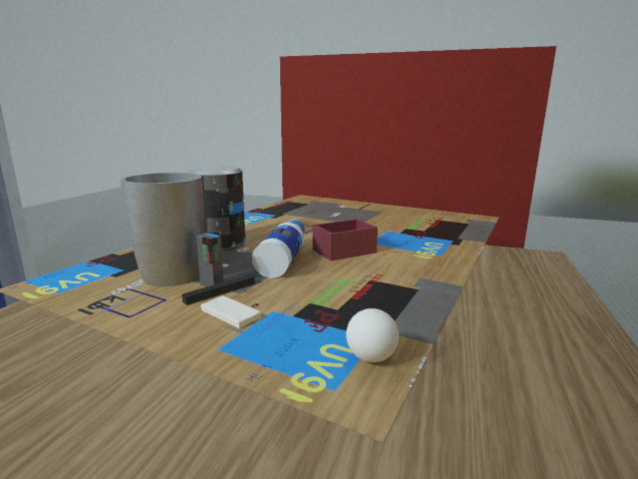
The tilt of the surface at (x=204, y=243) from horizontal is 89°.
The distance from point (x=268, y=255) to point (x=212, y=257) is 6.5 cm.
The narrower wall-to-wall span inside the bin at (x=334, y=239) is 4.5 cm.
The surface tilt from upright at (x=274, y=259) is 0°.
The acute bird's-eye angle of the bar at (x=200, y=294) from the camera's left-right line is 42°.
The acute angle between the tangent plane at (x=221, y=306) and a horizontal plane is 1°.
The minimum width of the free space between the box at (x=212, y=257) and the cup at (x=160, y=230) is 1.0 cm.
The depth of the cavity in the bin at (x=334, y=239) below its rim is 3.3 cm.
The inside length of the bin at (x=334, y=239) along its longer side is 6.7 cm.
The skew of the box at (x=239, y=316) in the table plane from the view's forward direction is 51°.
